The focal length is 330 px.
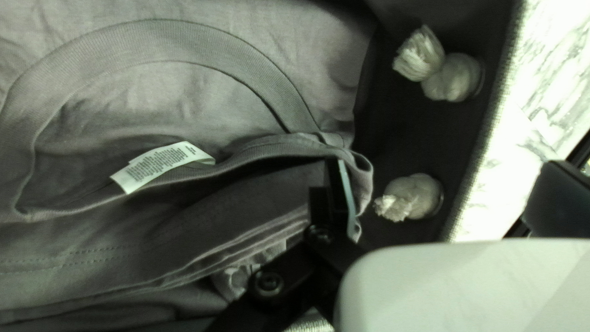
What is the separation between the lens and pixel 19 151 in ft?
0.520

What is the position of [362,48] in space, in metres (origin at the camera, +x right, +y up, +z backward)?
(0.044, 0.082, -0.217)

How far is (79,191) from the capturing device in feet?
0.549

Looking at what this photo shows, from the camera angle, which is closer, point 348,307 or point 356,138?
point 348,307

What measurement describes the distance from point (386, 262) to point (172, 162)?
0.133m

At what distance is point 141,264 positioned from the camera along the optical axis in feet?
0.610

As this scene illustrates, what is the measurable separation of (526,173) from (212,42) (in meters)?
0.407

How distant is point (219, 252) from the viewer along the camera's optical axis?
0.180 metres

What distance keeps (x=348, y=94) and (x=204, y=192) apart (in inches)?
4.61

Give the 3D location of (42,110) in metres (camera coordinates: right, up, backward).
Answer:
(-0.121, 0.030, -0.157)

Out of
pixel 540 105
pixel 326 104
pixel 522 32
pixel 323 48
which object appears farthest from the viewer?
pixel 540 105

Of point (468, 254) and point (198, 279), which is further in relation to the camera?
point (198, 279)

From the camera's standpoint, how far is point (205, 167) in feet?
0.588

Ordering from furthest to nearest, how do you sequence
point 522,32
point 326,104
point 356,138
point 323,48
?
1. point 356,138
2. point 326,104
3. point 323,48
4. point 522,32

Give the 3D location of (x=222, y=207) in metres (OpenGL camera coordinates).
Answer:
(-0.041, -0.019, -0.183)

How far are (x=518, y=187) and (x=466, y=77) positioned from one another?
1.004 ft

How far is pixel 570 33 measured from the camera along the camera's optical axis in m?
0.335

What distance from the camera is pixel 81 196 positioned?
16.4cm

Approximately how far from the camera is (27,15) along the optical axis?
0.137 m

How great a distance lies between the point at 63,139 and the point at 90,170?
0.061 ft

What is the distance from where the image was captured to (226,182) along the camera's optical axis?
0.635ft

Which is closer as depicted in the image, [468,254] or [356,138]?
[468,254]

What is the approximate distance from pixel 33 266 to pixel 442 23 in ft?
0.815
